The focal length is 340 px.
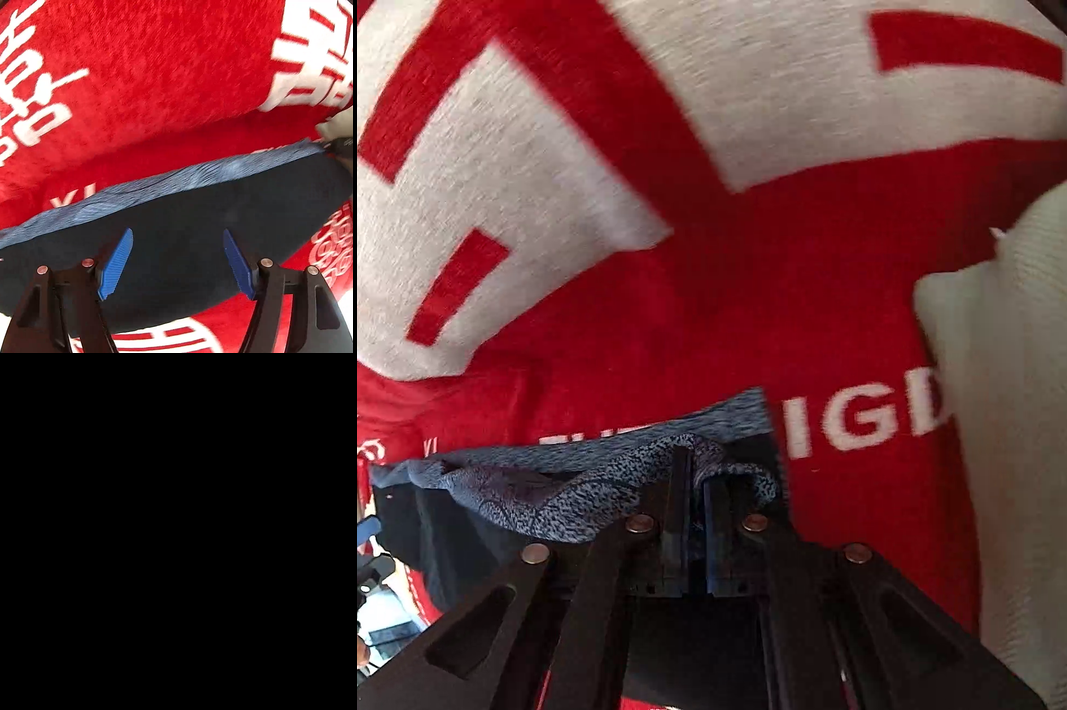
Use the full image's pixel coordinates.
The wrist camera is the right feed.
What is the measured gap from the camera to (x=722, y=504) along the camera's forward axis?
0.300 ft

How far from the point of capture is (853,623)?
0.052 meters

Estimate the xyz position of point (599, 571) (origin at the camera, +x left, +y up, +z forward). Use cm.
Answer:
(2.5, -4.9, 6.2)

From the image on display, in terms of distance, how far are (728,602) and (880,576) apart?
0.037 meters

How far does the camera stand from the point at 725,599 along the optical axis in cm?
6.4

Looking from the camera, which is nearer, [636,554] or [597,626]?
[597,626]

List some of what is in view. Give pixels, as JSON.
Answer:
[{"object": "pillow", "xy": [1040, 382]}]

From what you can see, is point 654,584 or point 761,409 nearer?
point 654,584

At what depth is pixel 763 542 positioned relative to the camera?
0.074 metres

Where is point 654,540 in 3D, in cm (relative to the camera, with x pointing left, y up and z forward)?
(1.5, -4.8, 7.7)

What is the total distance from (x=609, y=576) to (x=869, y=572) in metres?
0.061

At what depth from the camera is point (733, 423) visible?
0.141m

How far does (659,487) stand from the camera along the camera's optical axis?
0.100 metres

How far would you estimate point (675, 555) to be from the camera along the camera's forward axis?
0.072 metres

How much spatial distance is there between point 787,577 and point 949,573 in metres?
0.102

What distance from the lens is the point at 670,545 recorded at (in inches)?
2.91

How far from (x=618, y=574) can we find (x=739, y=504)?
0.140 ft
